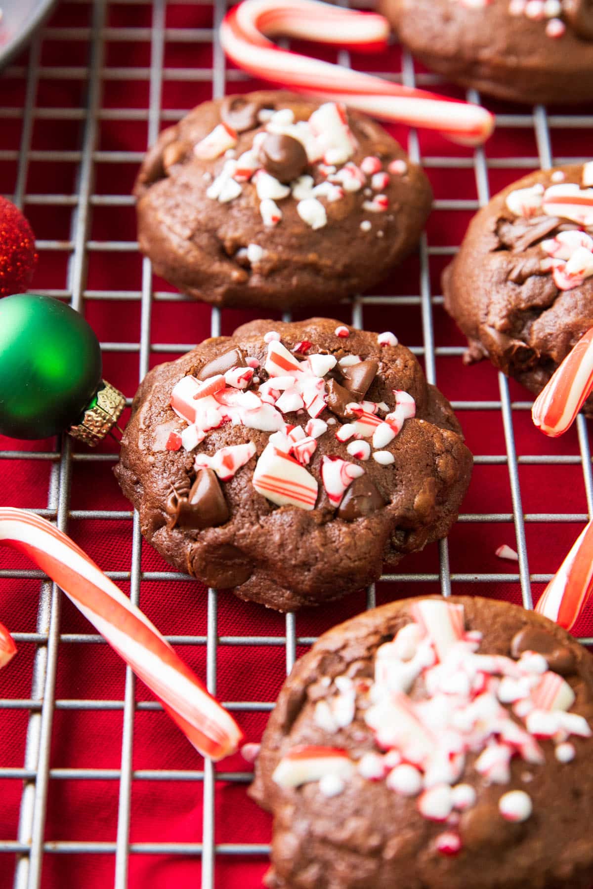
Need to know how long the gold ornament cap is before moving on.
=> 1.3 cm
is the chocolate cookie at (292, 460) over 3 cm wide
Write 1 for yes and 0 for no.
=> 1
distance from camera to the white candy piece at (311, 766)?
=> 24.1 cm
How far apart are the chocolate cookie at (292, 460) and the gold ornament cap at (100, 415) in real space, point to point?
=> 4.2 cm
